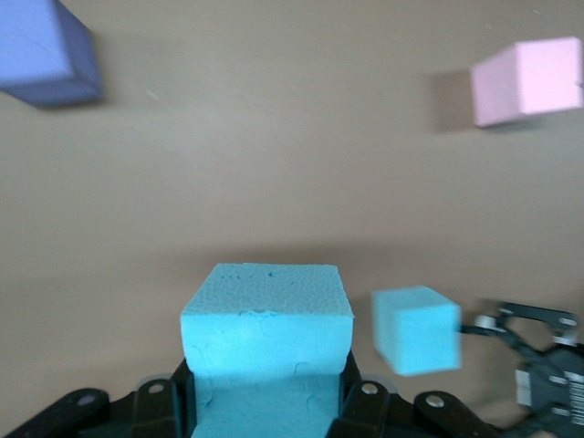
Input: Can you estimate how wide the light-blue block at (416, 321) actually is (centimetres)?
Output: Best guess: 8.7 centimetres.
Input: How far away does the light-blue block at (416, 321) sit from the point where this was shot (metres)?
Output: Estimated at 0.316 metres.
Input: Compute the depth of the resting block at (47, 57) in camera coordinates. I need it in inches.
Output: Looks like 9.7 inches.
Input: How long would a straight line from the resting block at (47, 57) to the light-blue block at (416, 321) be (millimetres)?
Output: Just about 356 millimetres.
